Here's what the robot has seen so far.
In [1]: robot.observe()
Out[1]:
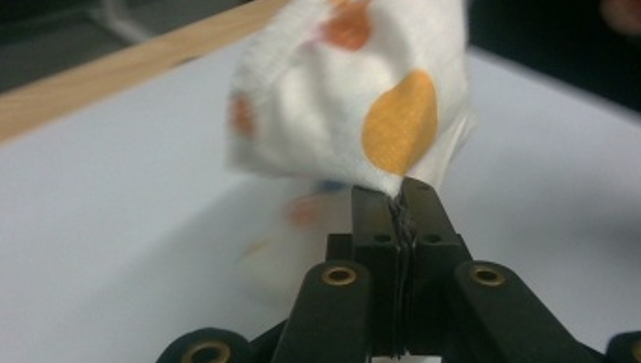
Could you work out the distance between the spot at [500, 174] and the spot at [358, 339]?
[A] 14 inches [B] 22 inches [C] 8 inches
[A] 14 inches
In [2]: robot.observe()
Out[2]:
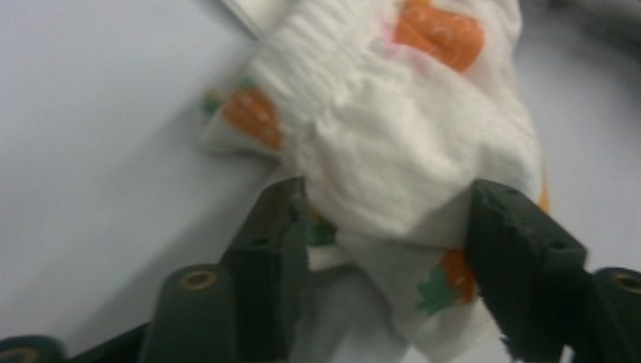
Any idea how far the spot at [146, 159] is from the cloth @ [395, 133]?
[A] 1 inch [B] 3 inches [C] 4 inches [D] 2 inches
[B] 3 inches
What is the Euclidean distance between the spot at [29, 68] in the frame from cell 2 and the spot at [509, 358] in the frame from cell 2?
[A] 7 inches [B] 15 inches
[A] 7 inches
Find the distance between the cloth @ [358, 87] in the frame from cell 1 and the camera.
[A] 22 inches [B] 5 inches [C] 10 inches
[B] 5 inches
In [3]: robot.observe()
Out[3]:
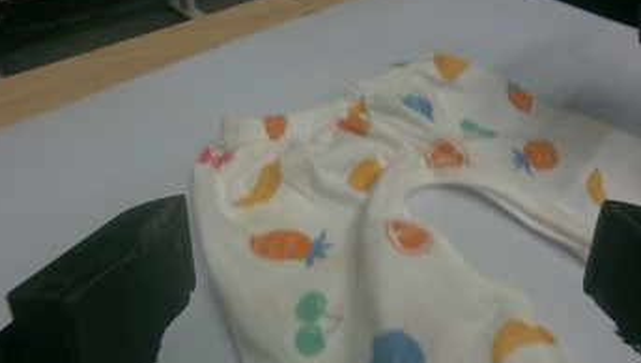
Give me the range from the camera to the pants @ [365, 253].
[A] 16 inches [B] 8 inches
[B] 8 inches
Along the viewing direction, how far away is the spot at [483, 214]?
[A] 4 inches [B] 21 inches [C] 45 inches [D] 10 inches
[D] 10 inches
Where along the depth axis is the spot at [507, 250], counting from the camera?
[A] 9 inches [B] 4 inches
[A] 9 inches
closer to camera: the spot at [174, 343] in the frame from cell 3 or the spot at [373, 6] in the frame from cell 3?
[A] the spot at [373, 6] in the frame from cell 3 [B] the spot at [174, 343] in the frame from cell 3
[B] the spot at [174, 343] in the frame from cell 3
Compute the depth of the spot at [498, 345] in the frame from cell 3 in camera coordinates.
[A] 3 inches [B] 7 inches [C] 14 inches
[B] 7 inches
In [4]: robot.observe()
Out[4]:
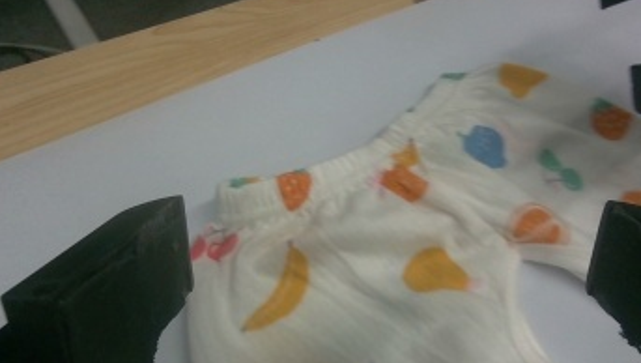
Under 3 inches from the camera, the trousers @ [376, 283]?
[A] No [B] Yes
[A] No
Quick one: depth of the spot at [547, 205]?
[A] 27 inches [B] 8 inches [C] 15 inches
[B] 8 inches
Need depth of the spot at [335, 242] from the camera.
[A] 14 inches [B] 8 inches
[B] 8 inches
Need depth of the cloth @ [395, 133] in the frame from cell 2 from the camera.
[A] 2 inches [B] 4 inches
[B] 4 inches
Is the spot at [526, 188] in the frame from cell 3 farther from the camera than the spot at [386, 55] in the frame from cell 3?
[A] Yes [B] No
[B] No
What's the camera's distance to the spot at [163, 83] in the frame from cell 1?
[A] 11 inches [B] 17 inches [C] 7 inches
[B] 17 inches
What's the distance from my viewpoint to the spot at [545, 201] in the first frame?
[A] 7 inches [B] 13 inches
[B] 13 inches
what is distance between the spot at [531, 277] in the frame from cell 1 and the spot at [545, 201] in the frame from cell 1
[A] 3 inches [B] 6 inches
[A] 3 inches
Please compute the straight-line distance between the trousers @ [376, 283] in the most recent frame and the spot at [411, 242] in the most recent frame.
1 inch.
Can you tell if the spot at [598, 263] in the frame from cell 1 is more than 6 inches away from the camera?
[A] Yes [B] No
[A] Yes
